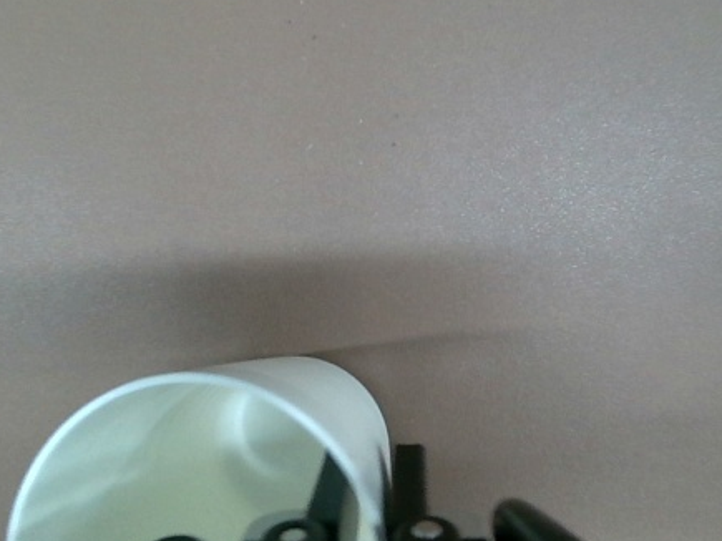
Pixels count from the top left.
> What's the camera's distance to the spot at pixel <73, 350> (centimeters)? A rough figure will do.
~22 centimeters
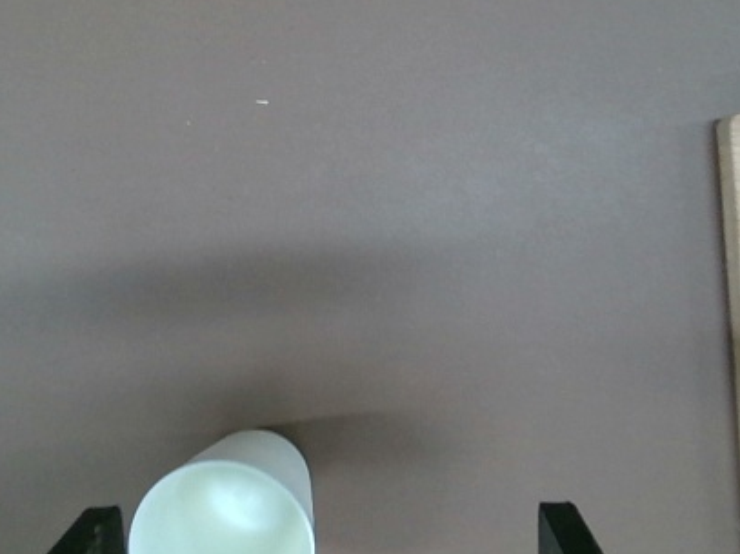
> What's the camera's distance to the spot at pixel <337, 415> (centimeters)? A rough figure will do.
~37 centimeters
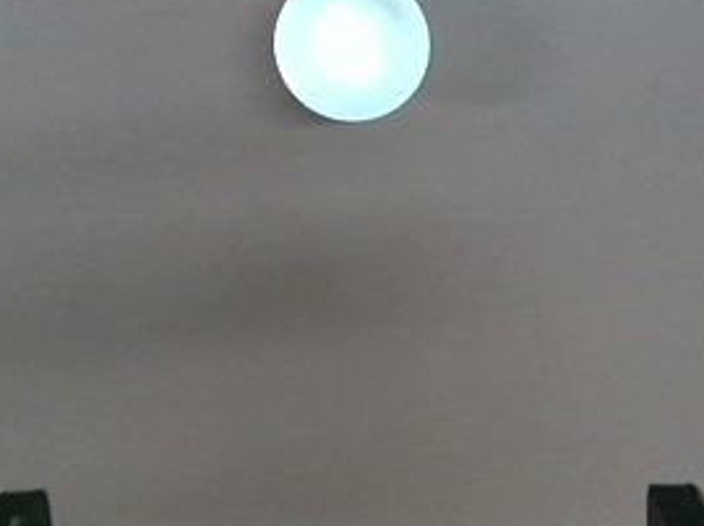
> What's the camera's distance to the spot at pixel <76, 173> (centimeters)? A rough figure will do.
~61 centimeters
